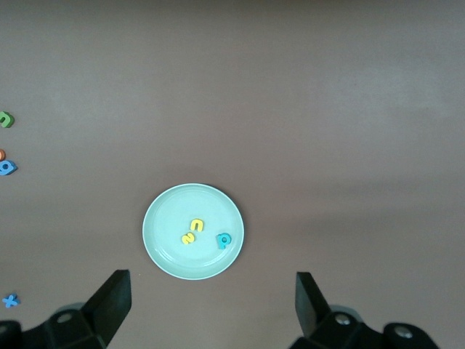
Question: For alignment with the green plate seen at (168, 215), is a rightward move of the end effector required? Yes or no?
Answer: no

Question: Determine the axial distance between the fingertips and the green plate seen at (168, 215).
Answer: approx. 39.5 centimeters

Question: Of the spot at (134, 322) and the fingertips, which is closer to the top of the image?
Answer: the fingertips

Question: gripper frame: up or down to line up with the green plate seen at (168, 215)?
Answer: down

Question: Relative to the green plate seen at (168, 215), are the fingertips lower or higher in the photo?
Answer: lower

